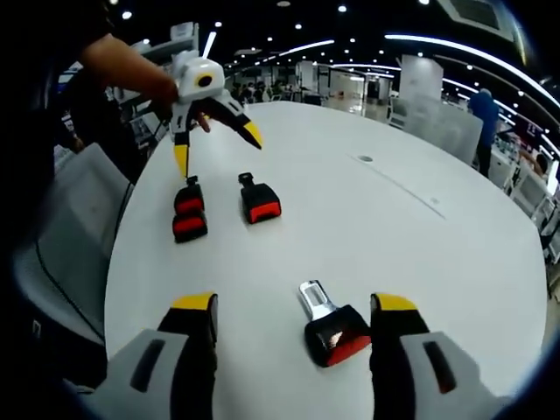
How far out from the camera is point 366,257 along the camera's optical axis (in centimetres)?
21.2

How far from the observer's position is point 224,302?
0.172m

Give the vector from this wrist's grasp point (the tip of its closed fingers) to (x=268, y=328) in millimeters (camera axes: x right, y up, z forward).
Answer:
(-21, -47, 27)

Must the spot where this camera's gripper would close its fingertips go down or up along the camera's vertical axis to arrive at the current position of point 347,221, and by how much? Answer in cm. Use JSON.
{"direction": "up", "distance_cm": 5.1}

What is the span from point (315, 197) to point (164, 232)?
10.29 inches

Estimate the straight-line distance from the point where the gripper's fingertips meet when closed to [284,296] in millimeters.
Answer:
59

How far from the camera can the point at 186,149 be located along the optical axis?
23.2 cm

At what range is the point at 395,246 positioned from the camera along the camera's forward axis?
22.2cm

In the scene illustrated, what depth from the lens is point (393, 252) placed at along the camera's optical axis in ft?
0.704

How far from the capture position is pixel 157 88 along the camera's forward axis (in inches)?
8.41

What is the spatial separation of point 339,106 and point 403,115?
358.3 centimetres

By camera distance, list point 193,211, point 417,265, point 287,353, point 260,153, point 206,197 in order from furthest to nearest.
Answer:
point 260,153 > point 206,197 > point 193,211 > point 417,265 > point 287,353

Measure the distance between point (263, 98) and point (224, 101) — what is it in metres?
5.554

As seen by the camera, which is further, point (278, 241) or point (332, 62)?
point (332, 62)

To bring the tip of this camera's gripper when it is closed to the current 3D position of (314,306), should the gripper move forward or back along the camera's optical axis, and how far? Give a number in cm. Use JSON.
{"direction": "forward", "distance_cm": 3.4}

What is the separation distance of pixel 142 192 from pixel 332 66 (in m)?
6.763

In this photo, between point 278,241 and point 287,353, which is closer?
point 287,353

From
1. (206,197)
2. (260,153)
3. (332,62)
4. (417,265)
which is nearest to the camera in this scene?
(417,265)

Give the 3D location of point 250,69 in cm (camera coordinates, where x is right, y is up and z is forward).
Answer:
(-123.4, 501.3, 485.7)

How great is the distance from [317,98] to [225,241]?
227.35 inches

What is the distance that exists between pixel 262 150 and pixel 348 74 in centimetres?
634.8

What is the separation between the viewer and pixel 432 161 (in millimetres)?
479

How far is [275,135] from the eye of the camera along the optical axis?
600mm

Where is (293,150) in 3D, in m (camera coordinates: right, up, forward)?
(0.020, 0.176, 0.483)

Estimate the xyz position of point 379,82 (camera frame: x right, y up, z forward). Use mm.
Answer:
(2892, 4106, 4121)

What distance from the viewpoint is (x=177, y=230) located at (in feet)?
0.728
